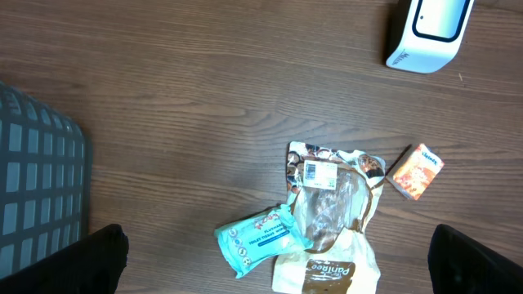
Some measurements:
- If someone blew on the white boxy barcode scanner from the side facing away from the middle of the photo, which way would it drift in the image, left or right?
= left
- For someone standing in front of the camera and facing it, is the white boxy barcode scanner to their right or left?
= left
